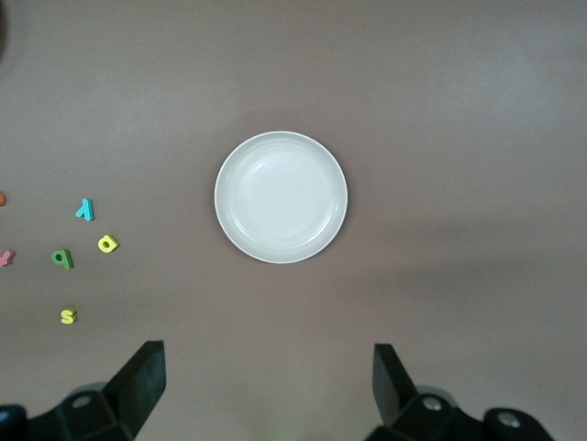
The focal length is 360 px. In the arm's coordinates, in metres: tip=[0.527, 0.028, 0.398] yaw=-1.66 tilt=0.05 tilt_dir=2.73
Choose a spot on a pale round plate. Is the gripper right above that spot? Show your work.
Pale round plate: pixel (280, 192)
Spot straight below the gripper: (290, 218)
Gap right in the image: about -0.015 m
Gap up in the image: about 0.042 m
Image right, in the arm's axes = (cos(yaw), sin(yaw)) = (cos(-1.66), sin(-1.66)) = (-0.089, -0.996)
Image up, in the arm's axes = (-sin(yaw), cos(yaw)) = (0.996, -0.089)
Move = gap right * image right + gap up * image up = -0.015 * (-0.089, -0.996) + 0.042 * (0.996, -0.089) = (0.043, 0.011) m
Target = tip + move = (0.527, 0.028) + (0.043, 0.011) = (0.570, 0.039) m
Distance to move = sqrt(0.043^2 + 0.011^2) = 0.044 m
Lined up (within 0.02 m)? 0.044 >= 0.02, so no
